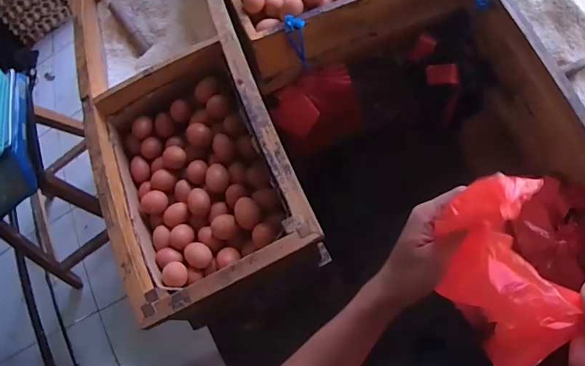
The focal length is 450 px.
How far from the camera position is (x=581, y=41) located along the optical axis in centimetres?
71.5

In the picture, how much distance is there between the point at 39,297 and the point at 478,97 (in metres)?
1.797

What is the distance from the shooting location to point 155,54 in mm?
967

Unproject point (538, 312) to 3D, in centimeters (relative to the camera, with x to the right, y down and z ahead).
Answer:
(19.4, 10.9, 31.0)

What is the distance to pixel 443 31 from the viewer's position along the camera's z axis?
3.173 ft

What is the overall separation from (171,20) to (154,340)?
1115 millimetres

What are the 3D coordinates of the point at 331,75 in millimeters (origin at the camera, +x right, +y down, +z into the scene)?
(80, -235, 965)

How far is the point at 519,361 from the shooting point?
0.427 m

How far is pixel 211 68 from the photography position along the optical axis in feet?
2.674

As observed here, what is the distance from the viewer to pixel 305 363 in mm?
381

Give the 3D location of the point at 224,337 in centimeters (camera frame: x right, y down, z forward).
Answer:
(-24.0, 47.7, 135.5)

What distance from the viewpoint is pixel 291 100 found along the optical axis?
0.961 m

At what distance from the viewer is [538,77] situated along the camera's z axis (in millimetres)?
743

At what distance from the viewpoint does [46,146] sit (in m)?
1.632
